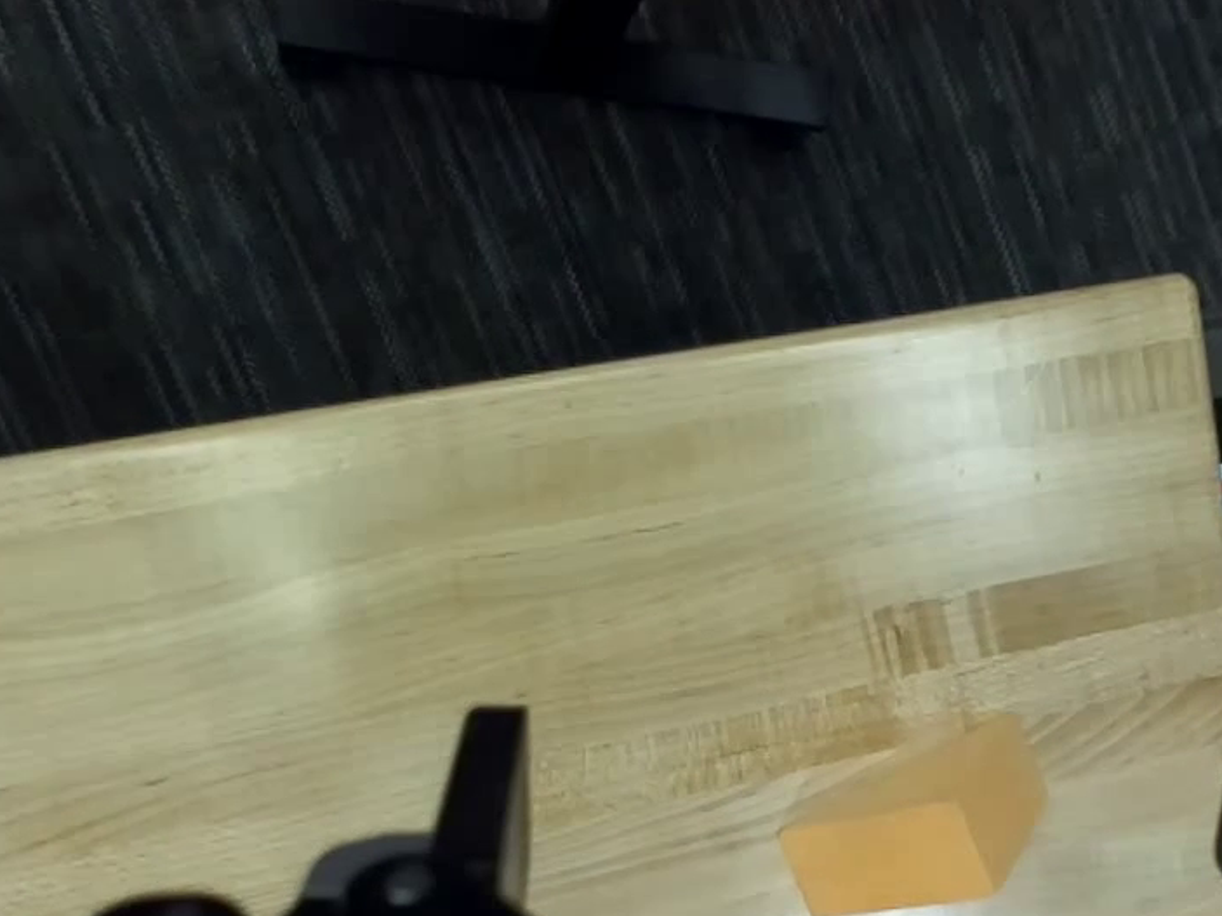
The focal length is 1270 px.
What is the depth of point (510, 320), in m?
1.387
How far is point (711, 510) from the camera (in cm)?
47.4
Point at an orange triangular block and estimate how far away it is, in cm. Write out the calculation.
Pixel: (903, 840)
Opposite edges: (798, 883), (1043, 785)
Size in the image = √((1043 - 798)² + (883 - 785)²) = 264 px
Real size ≈ 10.1 cm
Distance from the camera = focal length × real size / size in the image = 1270 × 10.1 / 264 = 48.6 cm
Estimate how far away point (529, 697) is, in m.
0.463
